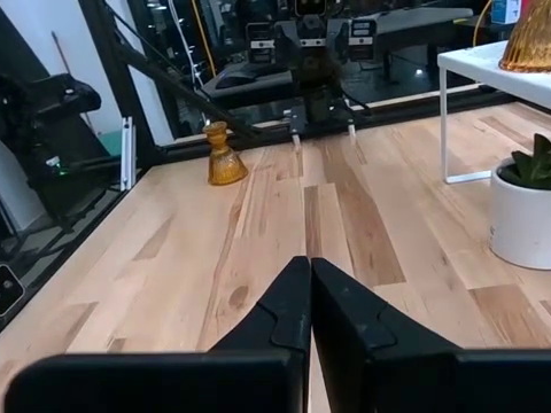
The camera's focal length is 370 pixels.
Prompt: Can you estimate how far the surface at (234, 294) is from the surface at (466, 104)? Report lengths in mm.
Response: 600 millimetres.

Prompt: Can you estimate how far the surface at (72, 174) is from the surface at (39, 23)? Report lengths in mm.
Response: 3110 millimetres.

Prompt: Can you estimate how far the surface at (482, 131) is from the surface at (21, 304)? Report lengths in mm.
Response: 687 millimetres.

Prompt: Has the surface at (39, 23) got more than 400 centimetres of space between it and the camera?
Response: No.

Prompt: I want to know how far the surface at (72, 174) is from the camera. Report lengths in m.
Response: 0.808 metres.

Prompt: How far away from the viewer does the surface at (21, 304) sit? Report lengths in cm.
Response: 40.6 centimetres.

